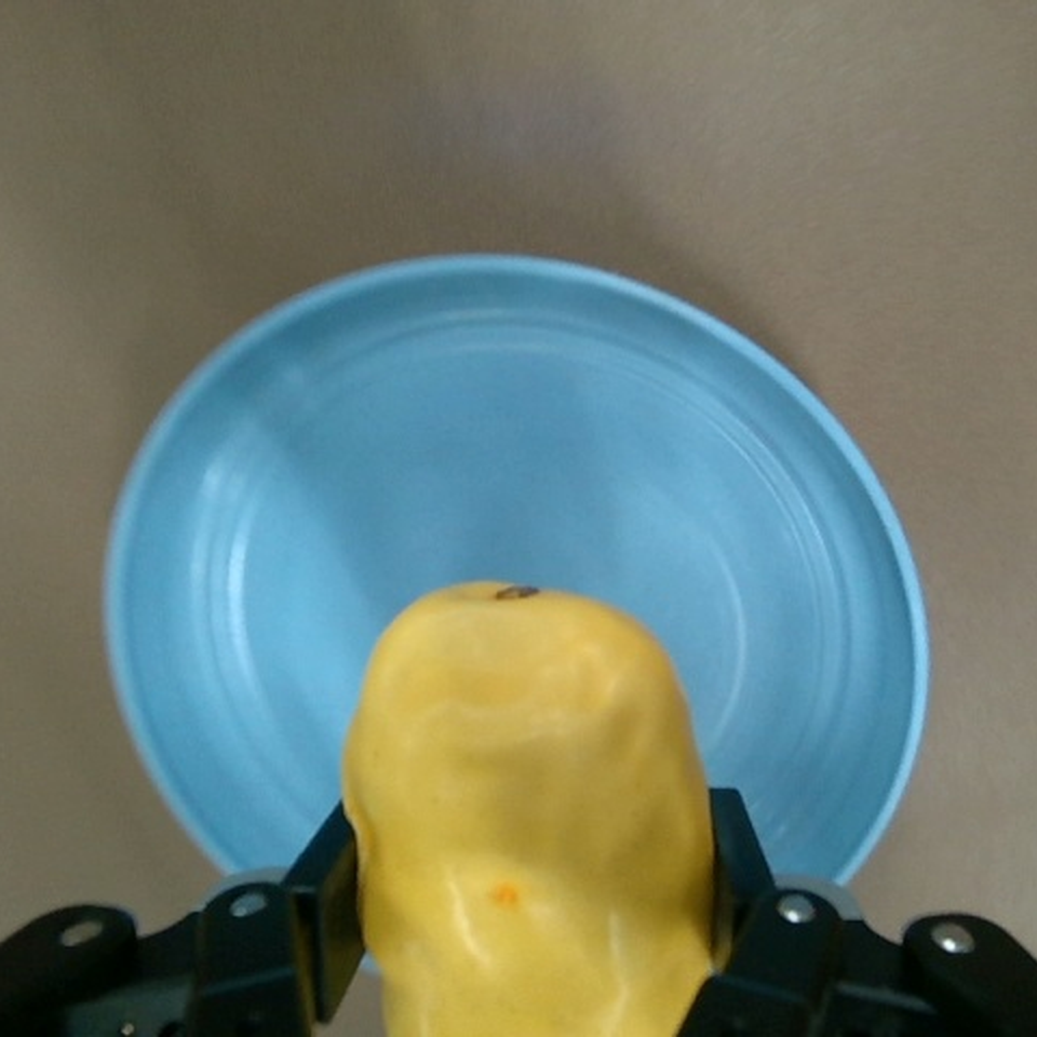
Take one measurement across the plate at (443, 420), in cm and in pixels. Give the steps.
Physical size ≈ 18.7 cm
Edge pixels: (109, 558), (914, 572)
Apparent size = √((914 − 109)² + (572 − 558)²) = 805 px
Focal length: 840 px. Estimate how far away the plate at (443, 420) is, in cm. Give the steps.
Distance = focal length × physical size ÷ apparent size = 840 × 18.7 ÷ 805 = 19.5 cm
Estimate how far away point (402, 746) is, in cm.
12.1
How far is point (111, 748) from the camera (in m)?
0.243
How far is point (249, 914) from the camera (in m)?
0.111
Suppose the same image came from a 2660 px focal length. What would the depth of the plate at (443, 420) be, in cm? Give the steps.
Distance = focal length × physical size ÷ apparent size = 2660 × 18.7 ÷ 805 = 61.8 cm
